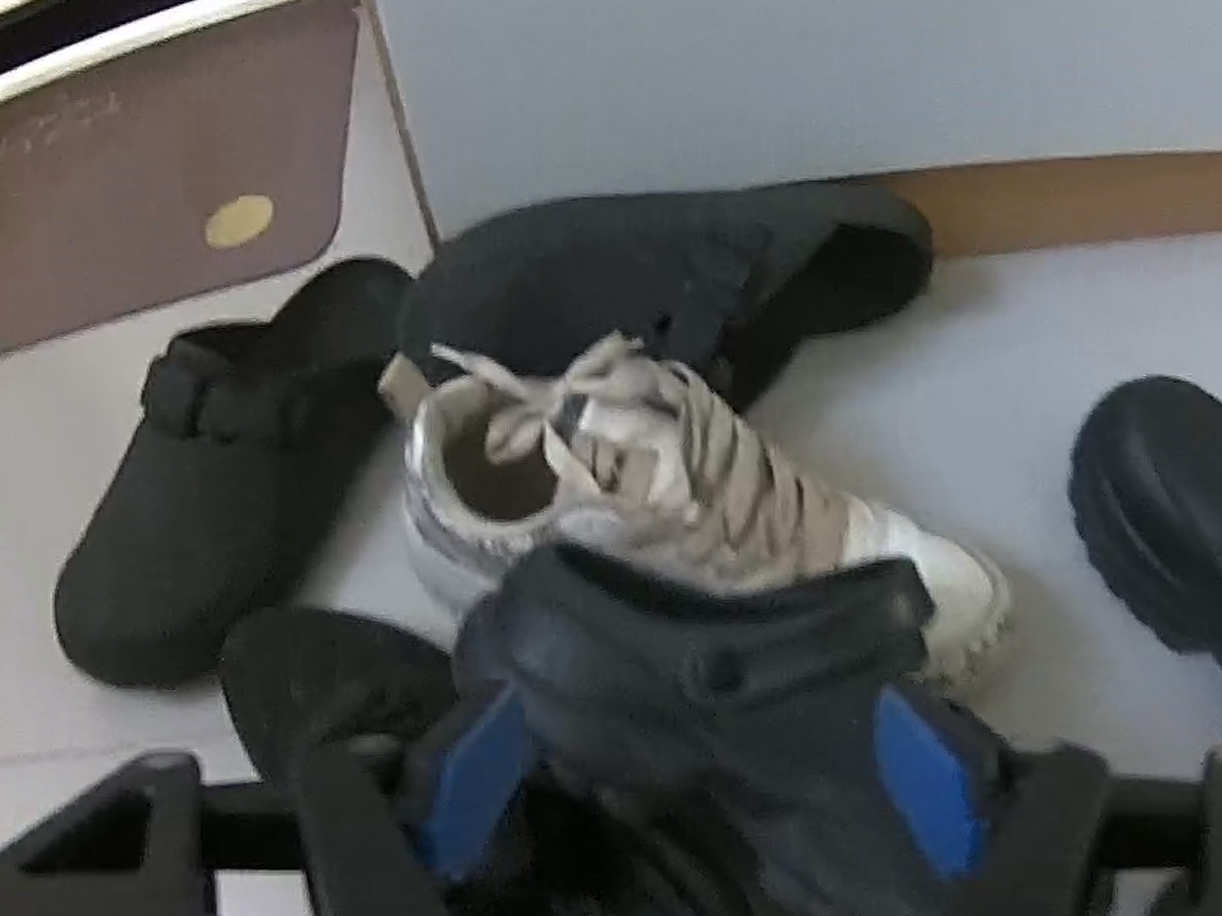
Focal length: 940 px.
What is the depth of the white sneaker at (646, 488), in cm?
40.5
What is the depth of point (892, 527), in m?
0.40
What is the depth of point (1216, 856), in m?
0.07
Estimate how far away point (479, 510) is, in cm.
38.9
